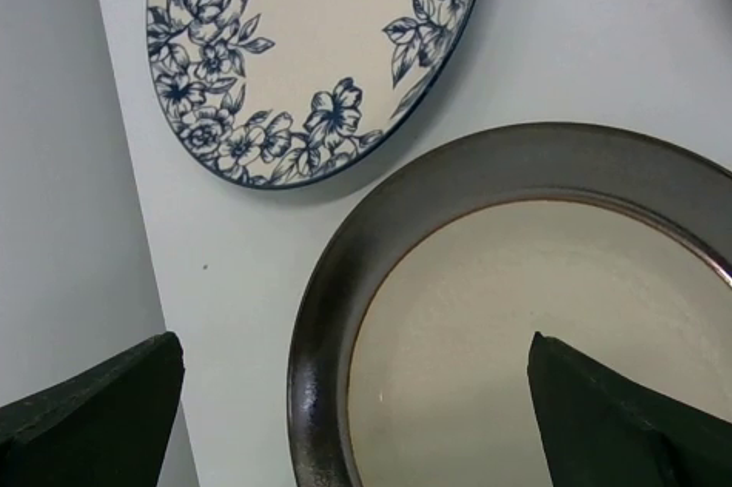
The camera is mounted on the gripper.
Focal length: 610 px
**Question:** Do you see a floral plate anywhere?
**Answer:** Yep

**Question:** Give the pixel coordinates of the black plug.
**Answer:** Not in view

